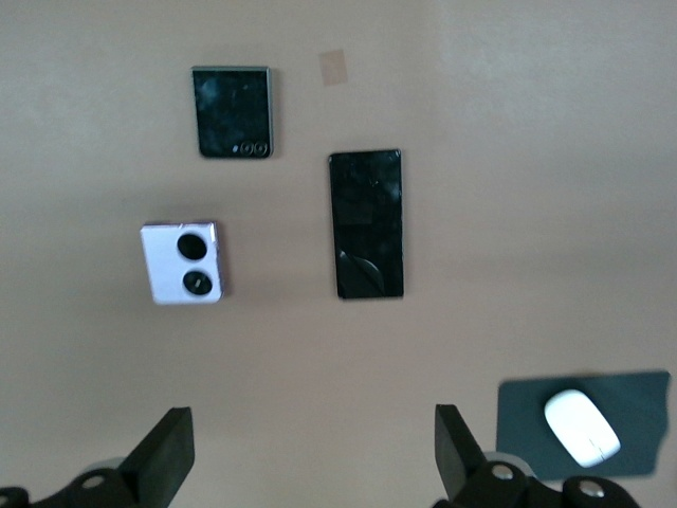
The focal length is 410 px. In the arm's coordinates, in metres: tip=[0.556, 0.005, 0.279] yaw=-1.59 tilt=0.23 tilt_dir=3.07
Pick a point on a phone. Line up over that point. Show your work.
Phone: pixel (365, 179)
Where the gripper would land: (334, 235)
Offset right in the image ≈ 0.033 m
Offset up in the image ≈ 0.058 m
Image right, in the arm's axes = (cos(yaw), sin(yaw)) = (cos(-1.59), sin(-1.59)) = (-0.019, -1.000)
Image up, in the arm's axes = (-sin(yaw), cos(yaw)) = (1.000, -0.019)
Move = offset right * image right + offset up * image up = 0.033 * (-0.019, -1.000) + 0.058 * (1.000, -0.019) = (0.057, -0.034) m
New position = tip + move = (0.556, 0.005) + (0.057, -0.034) = (0.613, -0.029) m
Distance to move = sqrt(0.057^2 + (-0.034)^2) = 0.066 m
Already lined up (within 0.02 m)? 0.066 >= 0.02, so no
